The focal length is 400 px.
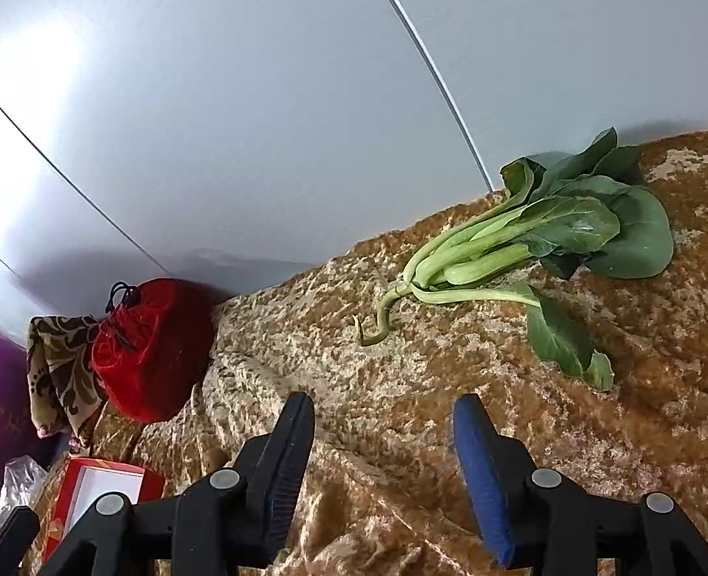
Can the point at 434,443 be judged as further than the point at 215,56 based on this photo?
No

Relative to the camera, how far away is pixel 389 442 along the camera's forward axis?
241 mm

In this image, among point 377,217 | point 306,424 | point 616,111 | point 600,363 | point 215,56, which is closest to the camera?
point 306,424

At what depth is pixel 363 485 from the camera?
0.720ft

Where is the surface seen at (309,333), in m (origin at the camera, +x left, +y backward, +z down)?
(0.040, -0.352, 0.040)

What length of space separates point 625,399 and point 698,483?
0.207 ft

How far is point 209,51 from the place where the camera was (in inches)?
9.65

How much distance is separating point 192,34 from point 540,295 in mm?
300

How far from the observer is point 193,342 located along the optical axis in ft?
1.339

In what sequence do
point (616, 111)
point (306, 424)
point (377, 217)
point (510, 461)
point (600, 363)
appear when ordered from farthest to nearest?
point (377, 217)
point (616, 111)
point (600, 363)
point (306, 424)
point (510, 461)

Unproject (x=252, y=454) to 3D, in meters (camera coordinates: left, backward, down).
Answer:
(0.025, -0.089, 0.040)

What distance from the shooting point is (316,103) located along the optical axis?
273 millimetres

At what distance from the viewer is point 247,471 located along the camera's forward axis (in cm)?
8.2

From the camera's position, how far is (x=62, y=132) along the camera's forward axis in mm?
309

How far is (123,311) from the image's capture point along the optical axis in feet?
1.282

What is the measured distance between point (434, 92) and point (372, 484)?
25.7 centimetres

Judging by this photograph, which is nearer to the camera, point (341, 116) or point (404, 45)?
point (404, 45)

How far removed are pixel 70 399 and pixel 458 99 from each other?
608mm

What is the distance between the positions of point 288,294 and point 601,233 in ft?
0.980

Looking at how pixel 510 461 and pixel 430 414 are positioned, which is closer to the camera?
pixel 510 461

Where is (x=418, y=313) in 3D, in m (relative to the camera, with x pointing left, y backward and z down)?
(-0.049, -0.298, 0.019)

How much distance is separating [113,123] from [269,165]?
6.37 inches

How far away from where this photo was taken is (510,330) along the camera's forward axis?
0.239 metres
